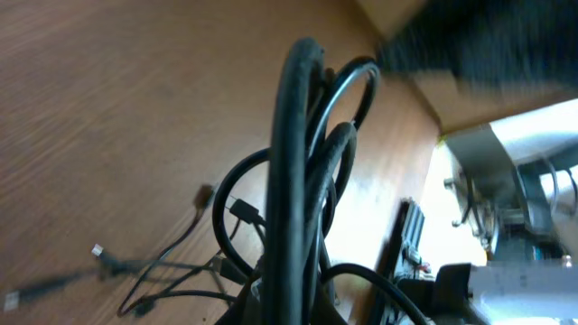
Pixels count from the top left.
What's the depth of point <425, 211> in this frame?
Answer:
Maybe 681 mm.
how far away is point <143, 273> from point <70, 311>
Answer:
Close to 67 mm.
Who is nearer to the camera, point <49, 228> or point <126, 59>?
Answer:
That's point <49, 228>.
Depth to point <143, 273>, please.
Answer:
316 mm or so.
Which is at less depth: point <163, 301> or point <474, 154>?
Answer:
The nearer one is point <163, 301>.
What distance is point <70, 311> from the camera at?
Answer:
That's 273 mm.
